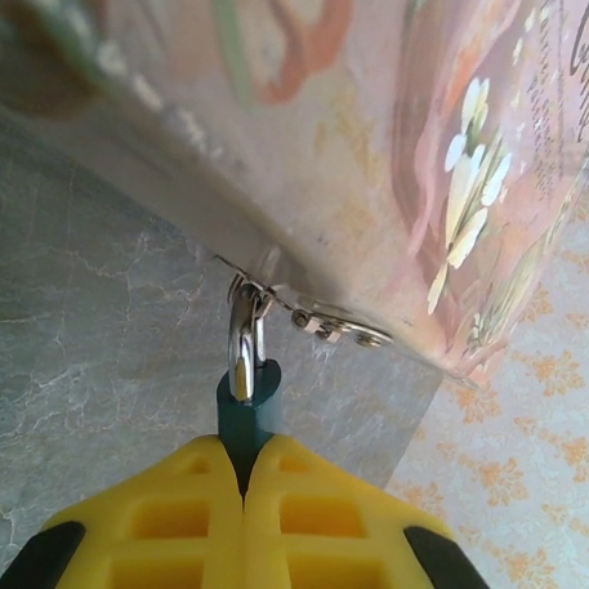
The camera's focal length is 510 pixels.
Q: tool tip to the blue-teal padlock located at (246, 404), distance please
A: about 12 mm
